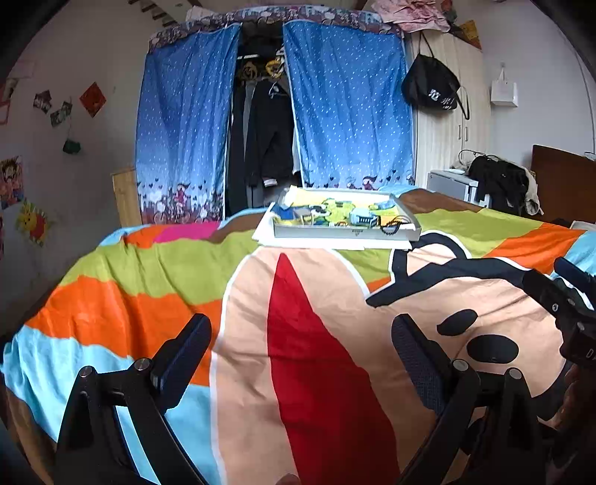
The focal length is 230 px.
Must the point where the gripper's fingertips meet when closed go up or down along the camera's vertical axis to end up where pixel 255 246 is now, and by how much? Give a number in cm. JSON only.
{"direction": "up", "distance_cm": 4.6}

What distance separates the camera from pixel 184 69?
0.85m

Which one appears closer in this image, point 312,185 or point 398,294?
point 398,294

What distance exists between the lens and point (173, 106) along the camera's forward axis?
0.95 meters

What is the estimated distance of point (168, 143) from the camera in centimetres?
104.8

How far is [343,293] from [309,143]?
2.981ft

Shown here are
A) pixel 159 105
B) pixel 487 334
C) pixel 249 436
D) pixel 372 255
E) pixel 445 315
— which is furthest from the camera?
pixel 159 105

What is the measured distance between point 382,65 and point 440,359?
1.40 m

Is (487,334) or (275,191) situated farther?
(275,191)

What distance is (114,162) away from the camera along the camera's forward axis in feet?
5.53

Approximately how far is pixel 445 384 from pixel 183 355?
3.93 inches

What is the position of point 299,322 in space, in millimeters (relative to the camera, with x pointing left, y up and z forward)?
(-1, -122, 379)

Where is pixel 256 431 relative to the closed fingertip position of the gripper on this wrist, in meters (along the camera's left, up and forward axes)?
(0.046, -0.160, 0.058)

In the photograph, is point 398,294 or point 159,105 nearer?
point 398,294

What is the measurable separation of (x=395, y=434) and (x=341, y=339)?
0.615 feet

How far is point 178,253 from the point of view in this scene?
50.7cm

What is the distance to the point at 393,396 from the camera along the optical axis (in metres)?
0.21

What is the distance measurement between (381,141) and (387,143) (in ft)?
0.11

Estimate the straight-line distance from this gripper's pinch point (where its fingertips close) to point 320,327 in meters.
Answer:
0.26

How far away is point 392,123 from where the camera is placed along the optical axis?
1004 millimetres

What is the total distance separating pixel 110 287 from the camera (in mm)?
365

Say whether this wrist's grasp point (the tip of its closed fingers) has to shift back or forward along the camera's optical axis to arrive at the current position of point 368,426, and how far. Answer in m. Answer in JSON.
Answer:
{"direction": "forward", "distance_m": 0.052}

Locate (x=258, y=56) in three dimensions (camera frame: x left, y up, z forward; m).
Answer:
(0.222, 1.051, 0.893)

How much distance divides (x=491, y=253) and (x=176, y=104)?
1530 millimetres

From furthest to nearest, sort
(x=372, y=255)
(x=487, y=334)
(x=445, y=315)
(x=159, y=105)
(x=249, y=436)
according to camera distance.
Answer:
(x=159, y=105) > (x=372, y=255) > (x=445, y=315) > (x=487, y=334) > (x=249, y=436)

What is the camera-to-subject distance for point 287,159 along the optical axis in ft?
4.01

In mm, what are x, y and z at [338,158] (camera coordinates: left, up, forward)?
(-212, 495, 1143)
